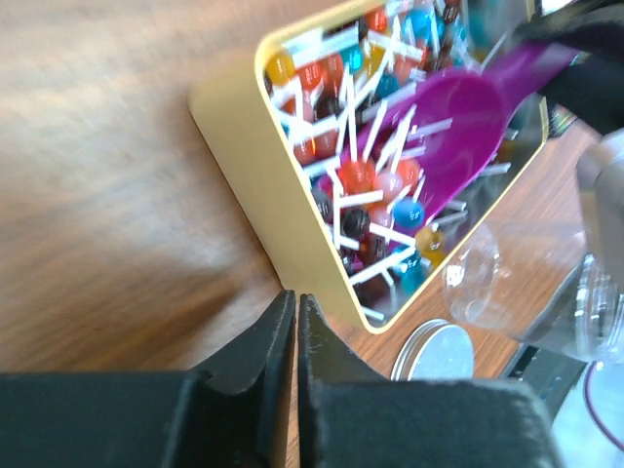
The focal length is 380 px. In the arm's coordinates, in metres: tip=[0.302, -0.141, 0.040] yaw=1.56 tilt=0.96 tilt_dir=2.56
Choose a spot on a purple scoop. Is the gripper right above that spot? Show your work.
Purple scoop: at (482, 102)
Spot straight below the gripper: (257, 286)
Offset right in the picture ≈ 0.097 m
Offset up in the picture ≈ 0.088 m
Picture right, in the arm's axes = (cos(yaw), sin(yaw)) = (cos(1.56), sin(1.56)) = (0.011, 1.000)
Picture up, in the arm's axes = (-sin(yaw), cos(yaw)) = (-1.000, 0.011)
Move = offset right · picture right + offset up · picture up = 0.097 · (0.011, 1.000) + 0.088 · (-1.000, 0.011) = (-0.087, 0.098) m
Target = tip + move = (0.302, -0.141) + (-0.087, 0.098) = (0.215, -0.043) m
Length of the move = √((-0.087)² + 0.098²) = 0.131 m
Lined up (within 0.02 m)? 0.131 ≥ 0.02, so no
